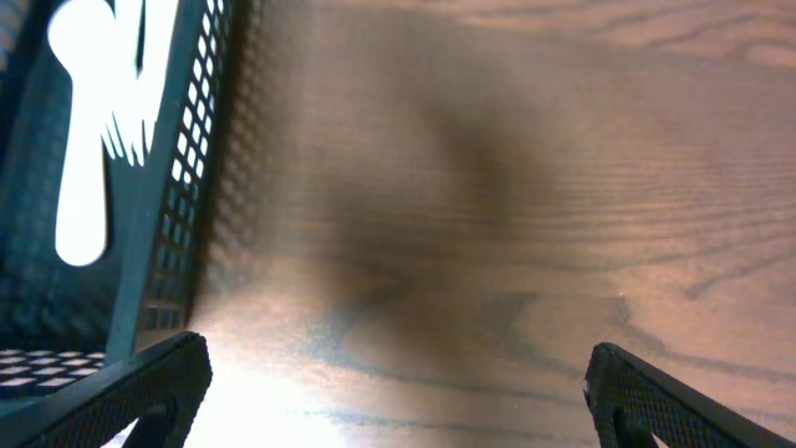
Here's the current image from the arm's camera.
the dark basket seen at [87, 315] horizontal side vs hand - left
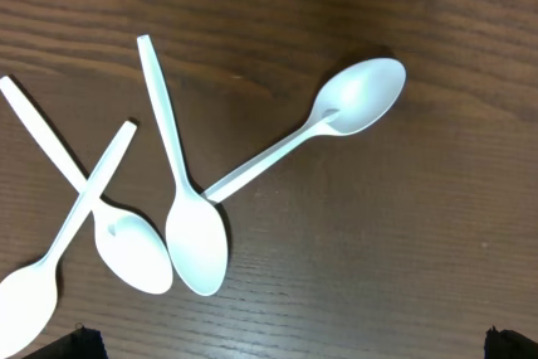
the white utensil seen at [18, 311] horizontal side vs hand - left
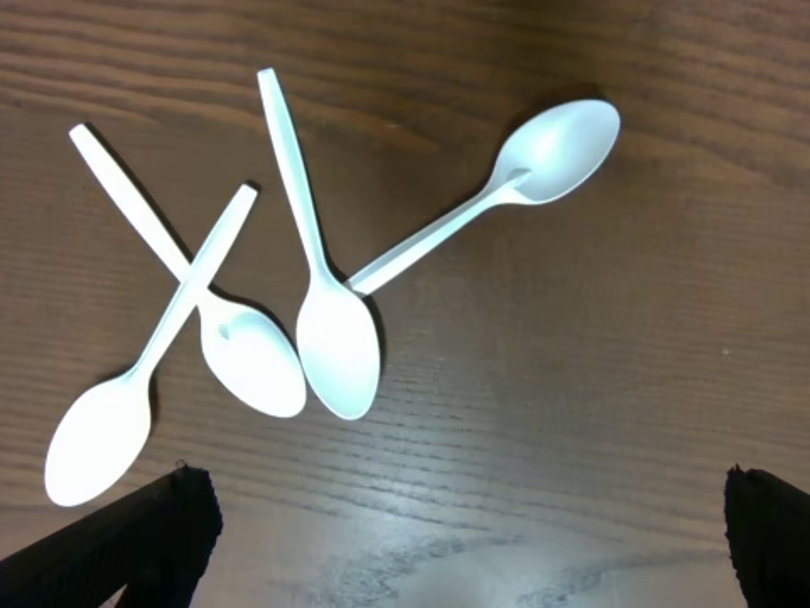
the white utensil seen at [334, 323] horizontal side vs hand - left
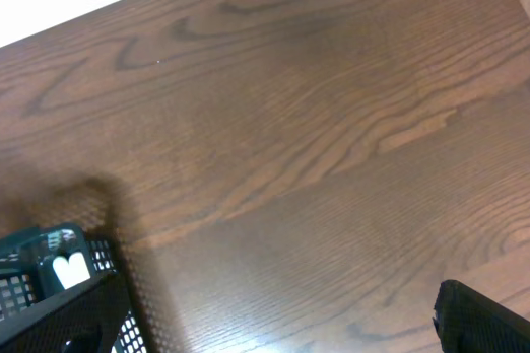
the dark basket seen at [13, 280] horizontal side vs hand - left
